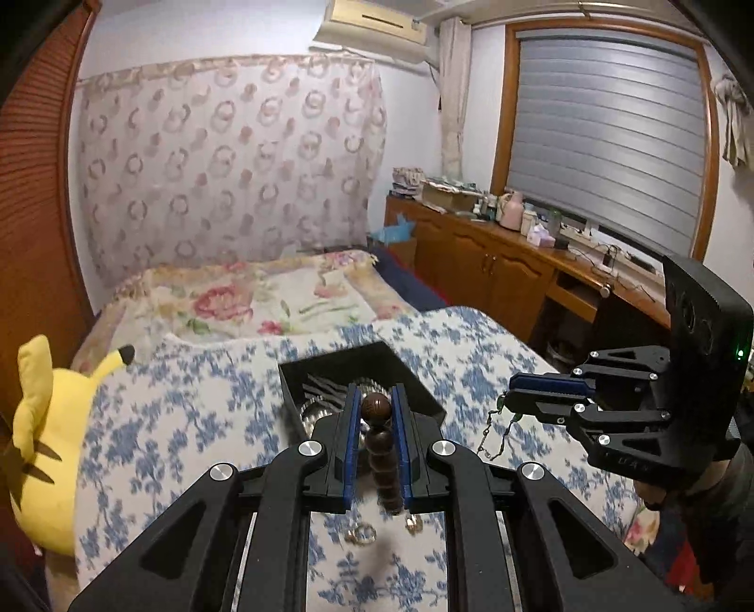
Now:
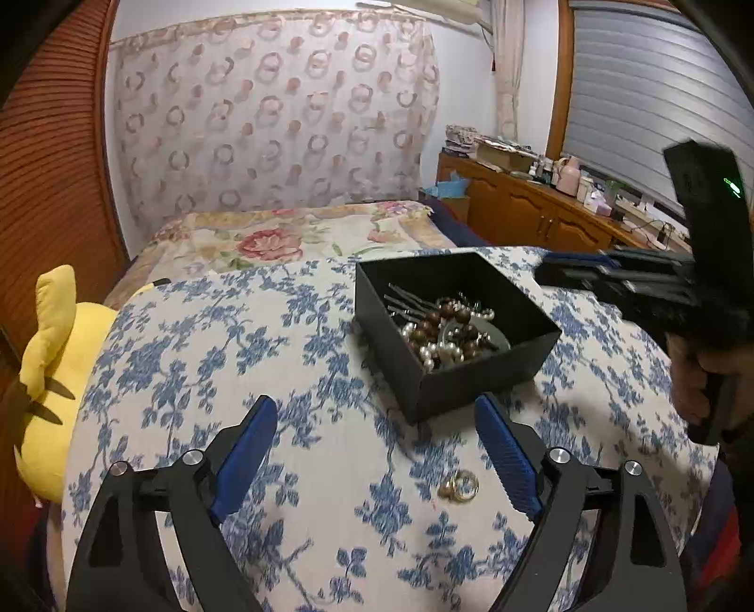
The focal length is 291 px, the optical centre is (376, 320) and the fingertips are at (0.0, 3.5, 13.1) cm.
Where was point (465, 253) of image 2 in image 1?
[373, 343]
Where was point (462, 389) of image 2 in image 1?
[360, 464]
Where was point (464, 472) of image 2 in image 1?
[365, 524]
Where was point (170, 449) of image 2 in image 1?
[155, 509]
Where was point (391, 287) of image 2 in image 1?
[308, 377]
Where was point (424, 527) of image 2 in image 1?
[335, 561]
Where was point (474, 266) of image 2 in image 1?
[380, 355]
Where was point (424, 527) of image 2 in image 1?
[335, 562]
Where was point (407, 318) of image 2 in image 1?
[322, 404]
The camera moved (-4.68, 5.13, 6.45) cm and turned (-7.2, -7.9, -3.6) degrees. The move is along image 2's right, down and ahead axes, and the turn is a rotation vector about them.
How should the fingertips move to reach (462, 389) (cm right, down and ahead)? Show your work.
Match in image 1: (360, 464)
Lens distortion: too large to triangulate
Estimated depth: about 18.1 cm
Right of the camera: about 5.6 cm
Down from the camera: about 4.5 cm
From the fingertips = (right, down, depth) - fingertips = (5.6, 4.5, 18.1) - (0.0, 3.5, 13.1) = (5.6, 1.0, 5.0) cm
Between the fingers? no
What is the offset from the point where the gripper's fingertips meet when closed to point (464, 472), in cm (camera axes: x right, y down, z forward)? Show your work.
Match in image 1: (365, 524)
Lens distortion: too large to triangulate
Estimated depth: about 16.3 cm
Right of the camera: about 5.7 cm
Down from the camera: about 9.8 cm
From the fingertips = (right, down, depth) - fingertips = (5.7, 9.8, 16.3) - (0.0, 3.5, 13.1) = (5.7, 6.3, 3.2) cm
Between the fingers? no
